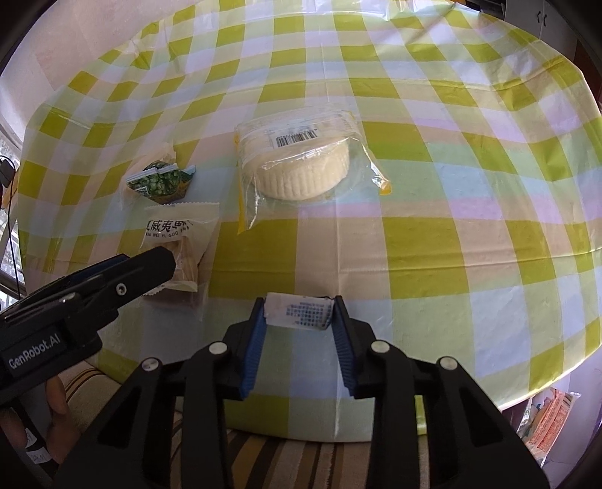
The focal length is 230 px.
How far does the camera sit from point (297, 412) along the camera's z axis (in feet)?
0.345

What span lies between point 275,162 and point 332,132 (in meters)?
0.041

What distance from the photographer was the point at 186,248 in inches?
5.20

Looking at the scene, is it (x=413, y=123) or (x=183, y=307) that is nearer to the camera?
(x=183, y=307)

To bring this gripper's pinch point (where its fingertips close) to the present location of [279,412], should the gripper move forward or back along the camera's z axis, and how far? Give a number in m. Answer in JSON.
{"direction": "back", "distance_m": 0.023}

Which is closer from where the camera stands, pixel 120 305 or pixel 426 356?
pixel 120 305

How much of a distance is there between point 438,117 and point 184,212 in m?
0.262

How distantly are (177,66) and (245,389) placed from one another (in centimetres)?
51.8

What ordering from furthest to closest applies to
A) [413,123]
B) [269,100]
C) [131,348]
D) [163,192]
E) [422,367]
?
[269,100], [413,123], [163,192], [131,348], [422,367]

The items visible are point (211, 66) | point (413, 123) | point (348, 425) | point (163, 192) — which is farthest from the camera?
point (211, 66)

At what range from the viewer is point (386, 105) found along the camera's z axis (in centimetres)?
20.6

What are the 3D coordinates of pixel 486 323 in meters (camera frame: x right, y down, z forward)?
(0.120, 0.049, 0.107)

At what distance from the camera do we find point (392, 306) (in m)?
0.123

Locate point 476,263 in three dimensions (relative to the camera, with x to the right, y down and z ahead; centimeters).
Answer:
(12.1, 1.1, 12.5)

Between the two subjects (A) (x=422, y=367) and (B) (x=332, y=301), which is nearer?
(A) (x=422, y=367)

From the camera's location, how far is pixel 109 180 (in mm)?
225

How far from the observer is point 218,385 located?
0.063 m

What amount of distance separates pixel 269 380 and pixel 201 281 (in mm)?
77

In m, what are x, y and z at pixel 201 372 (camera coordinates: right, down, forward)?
(-0.032, 0.041, 0.063)

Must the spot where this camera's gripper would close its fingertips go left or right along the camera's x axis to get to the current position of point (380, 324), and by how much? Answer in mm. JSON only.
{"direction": "right", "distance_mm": 44}

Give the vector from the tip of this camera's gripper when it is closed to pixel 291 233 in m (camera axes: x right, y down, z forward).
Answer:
(-0.007, -0.046, 0.022)

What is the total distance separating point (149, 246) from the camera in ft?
0.433

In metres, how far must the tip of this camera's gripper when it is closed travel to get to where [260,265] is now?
0.039

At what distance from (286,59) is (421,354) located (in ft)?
1.313

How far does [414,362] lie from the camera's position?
2.87 inches

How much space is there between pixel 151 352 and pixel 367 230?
0.563 ft

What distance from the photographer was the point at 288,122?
0.139 metres
